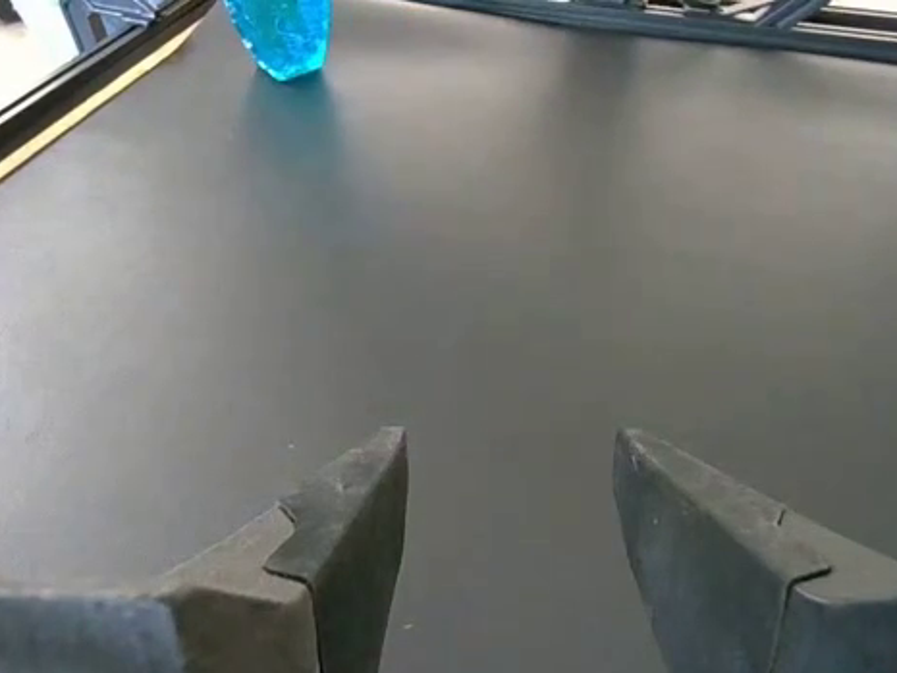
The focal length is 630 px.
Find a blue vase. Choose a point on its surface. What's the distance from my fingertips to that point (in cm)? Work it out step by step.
Where the fingertips would meet: pixel (519, 462), depth ≈ 11.0 cm
Blue vase: pixel (271, 41), depth ≈ 48.0 cm
Ahead = object depth − fingertip depth = 48.0 − 11.0 = 37.0 cm
Right of the fingertips ≈ -15.7 cm
Down from the fingertips ≈ -26.1 cm
Total distance = √(ahead² + right² + down²) = √(37.0² + (-15.7)² + (-26.1)²) = 47.9 cm
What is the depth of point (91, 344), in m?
0.318
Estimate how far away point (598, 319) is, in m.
0.334
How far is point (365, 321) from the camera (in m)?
0.330
